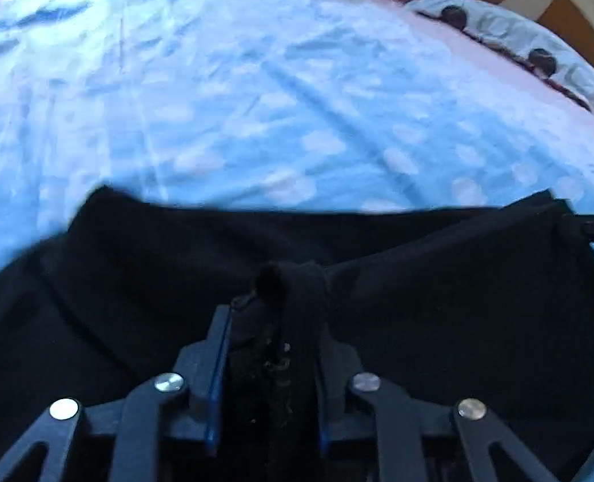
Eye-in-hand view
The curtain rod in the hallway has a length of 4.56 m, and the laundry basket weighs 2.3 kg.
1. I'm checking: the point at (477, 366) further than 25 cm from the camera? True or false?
false
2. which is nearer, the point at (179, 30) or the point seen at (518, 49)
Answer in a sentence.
The point at (179, 30) is closer.
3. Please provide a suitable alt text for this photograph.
A two-jawed gripper is positioned at a dark cloth lying on a light blue sheet with pale spots.
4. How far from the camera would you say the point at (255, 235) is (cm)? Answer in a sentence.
The camera is 16.0 cm from the point at (255, 235).
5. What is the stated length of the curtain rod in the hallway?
The curtain rod in the hallway is 4.56 m long.
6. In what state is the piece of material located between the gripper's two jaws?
Bunched up
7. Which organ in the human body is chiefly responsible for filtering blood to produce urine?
The kidney
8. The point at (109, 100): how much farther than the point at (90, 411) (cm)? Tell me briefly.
By about 18.6 cm.
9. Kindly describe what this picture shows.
The picture shows the jaws of a gripper around a raised fold of black fabric, which rests on a blue spotted sheet, with another patterned item in the upper right corner.
